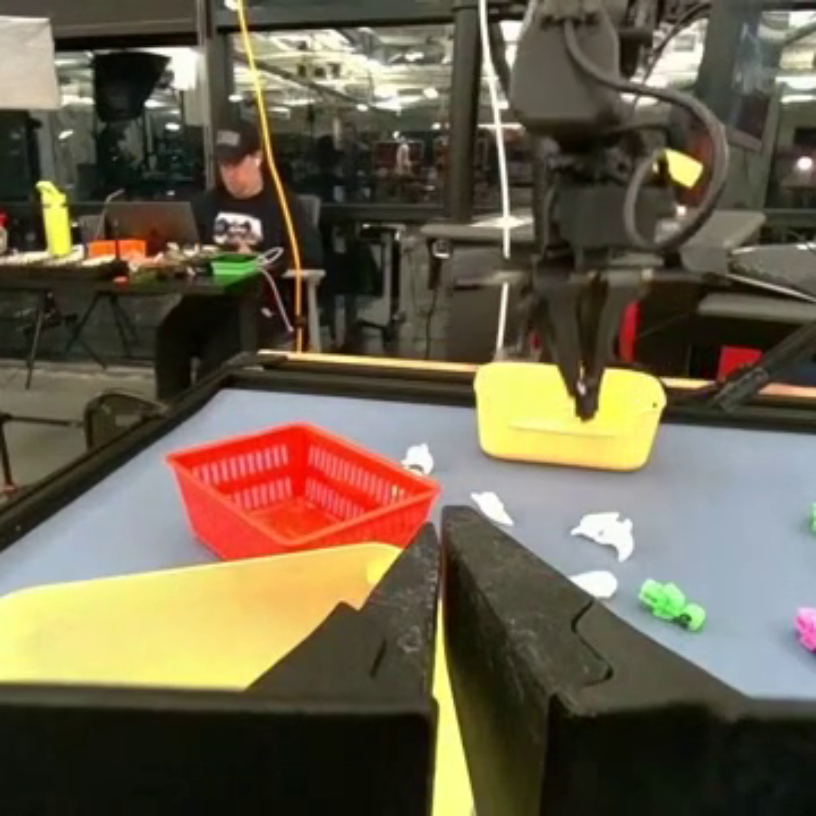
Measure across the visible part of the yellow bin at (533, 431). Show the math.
Physical size: about 14.4 cm
Edges: (476, 406), (657, 423)
Size in pixels = sqrt((657 - 476)^2 + (423 - 406)^2) = 182 px
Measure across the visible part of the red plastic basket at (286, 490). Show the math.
Physical size: about 15.4 cm
Edges: (183, 498), (425, 478)
Size in pixels = sqrt((425 - 183)^2 + (498 - 478)^2) = 243 px
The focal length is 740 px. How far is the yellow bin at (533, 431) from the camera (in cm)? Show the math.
Distance from the camera = focal length * physical size / size in pixels = 740 * 14.4 / 182 = 58.5 cm
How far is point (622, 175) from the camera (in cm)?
43.5
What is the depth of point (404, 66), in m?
3.42
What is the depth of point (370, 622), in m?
0.07
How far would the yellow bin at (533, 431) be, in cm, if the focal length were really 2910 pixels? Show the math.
Distance from the camera = focal length * physical size / size in pixels = 2910 * 14.4 / 182 = 230.2 cm
